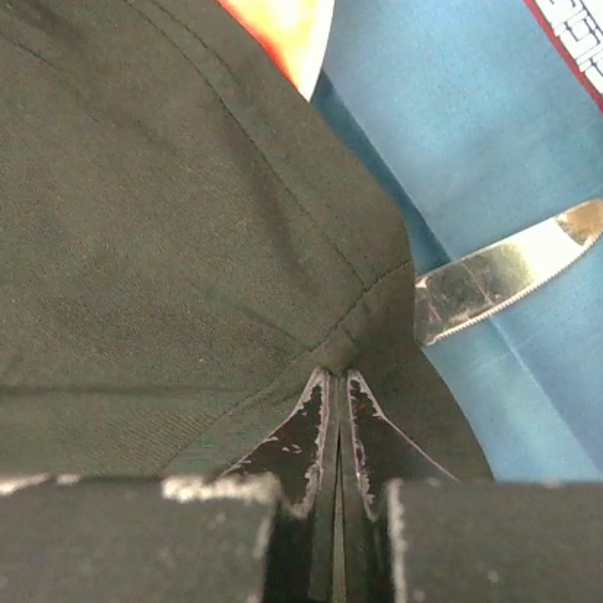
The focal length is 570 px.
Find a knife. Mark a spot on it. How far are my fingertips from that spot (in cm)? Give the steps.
Where the fingertips would meet: at (337, 380), depth ≈ 14.9 cm
Knife: at (507, 263), depth ≈ 17.7 cm
Ahead = object depth - fingertip depth = 17.7 - 14.9 = 2.8 cm
Right of the fingertips ≈ 5.2 cm
Down from the fingertips ≈ -3.2 cm
Distance = sqrt(ahead^2 + right^2 + down^2) = sqrt(2.8^2 + 5.2^2 + (-3.2)^2) = 6.7 cm
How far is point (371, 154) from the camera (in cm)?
17.5
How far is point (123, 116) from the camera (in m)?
0.15
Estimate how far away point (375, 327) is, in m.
0.16
